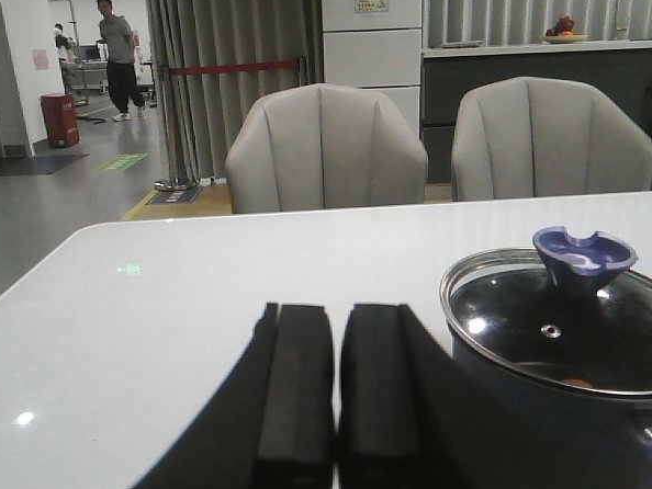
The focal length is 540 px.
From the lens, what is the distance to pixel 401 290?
1.999ft

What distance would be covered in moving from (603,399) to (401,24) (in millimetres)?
2958

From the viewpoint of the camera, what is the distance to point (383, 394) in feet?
0.282

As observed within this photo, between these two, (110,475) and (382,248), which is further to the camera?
(382,248)

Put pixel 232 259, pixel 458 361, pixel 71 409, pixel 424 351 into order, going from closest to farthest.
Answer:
pixel 424 351 → pixel 458 361 → pixel 71 409 → pixel 232 259

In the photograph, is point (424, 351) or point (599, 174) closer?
point (424, 351)

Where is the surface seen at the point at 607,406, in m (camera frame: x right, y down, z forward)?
(0.146, 0.084, 0.284)

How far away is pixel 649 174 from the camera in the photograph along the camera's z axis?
1220mm

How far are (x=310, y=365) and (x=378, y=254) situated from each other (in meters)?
0.622

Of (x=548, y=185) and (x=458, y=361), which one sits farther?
(x=548, y=185)

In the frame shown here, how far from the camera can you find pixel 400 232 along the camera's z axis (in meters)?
0.783

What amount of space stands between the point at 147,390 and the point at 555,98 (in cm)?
122.5

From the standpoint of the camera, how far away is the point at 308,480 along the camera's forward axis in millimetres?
73

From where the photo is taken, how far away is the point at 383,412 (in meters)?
0.083

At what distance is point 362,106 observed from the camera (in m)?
1.321

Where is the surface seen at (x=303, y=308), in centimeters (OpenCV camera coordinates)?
(-0.4, 1.2, 10.6)

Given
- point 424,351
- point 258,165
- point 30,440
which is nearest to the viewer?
point 424,351

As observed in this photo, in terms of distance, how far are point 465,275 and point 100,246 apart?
0.565 meters

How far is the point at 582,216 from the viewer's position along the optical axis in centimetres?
81.4

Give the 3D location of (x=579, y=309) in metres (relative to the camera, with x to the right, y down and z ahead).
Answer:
(0.159, 0.041, 0.340)

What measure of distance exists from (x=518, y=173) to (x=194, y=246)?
0.888 metres

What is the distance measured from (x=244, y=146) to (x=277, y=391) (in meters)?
1.201

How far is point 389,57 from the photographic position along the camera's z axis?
297.9 centimetres
